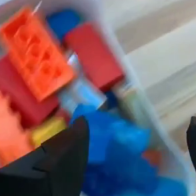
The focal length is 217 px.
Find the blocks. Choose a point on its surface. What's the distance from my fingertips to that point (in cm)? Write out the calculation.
Where the fingertips would meet: pixel (137, 128), depth ≈ 11.0 cm
Blocks: pixel (55, 83), depth ≈ 17.0 cm
Ahead = object depth - fingertip depth = 17.0 - 11.0 = 6.0 cm
Right of the fingertips ≈ -5.9 cm
Down from the fingertips ≈ -2.5 cm
Total distance = sqrt(ahead^2 + right^2 + down^2) = sqrt(6.0^2 + (-5.9)^2 + (-2.5)^2) = 8.8 cm
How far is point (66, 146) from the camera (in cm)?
7.3
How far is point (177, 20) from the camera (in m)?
0.25
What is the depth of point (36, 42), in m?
0.17
